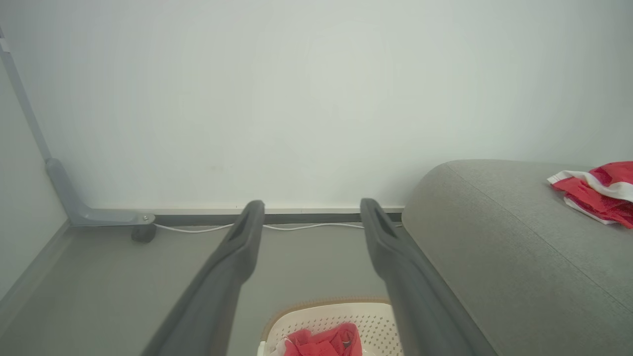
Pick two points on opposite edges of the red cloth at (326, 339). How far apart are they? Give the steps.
True size ~ 13.7 cm
Edge pixels: (289, 339), (359, 339)
Size in pixels = 359 - 289 = 70 px
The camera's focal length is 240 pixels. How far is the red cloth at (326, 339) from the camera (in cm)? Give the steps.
Depth = focal length * true size / size in pixels = 240 * 13.7 / 70 = 47.0 cm
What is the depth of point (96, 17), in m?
0.441
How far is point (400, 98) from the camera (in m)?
0.669
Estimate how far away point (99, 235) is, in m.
0.675
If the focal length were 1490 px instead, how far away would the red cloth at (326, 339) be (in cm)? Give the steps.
Depth = focal length * true size / size in pixels = 1490 * 13.7 / 70 = 291.6 cm
